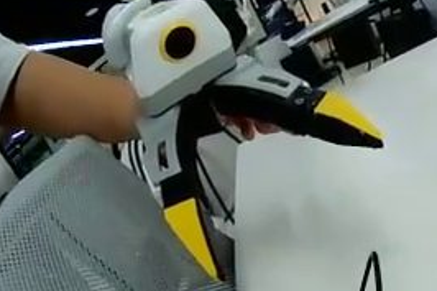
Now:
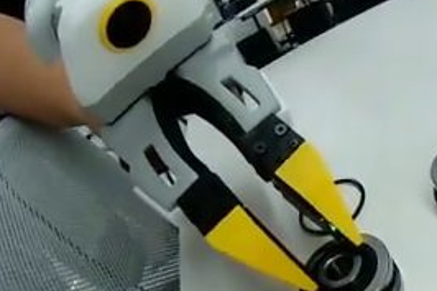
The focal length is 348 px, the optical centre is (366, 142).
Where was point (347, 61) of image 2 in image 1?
[402, 106]
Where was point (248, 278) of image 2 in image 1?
out of view
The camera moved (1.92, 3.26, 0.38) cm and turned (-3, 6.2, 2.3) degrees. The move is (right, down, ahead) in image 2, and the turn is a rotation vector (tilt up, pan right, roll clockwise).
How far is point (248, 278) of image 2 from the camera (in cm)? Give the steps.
Match in image 1: out of view, so can't triangulate
Estimated depth ≈ 18.1 cm
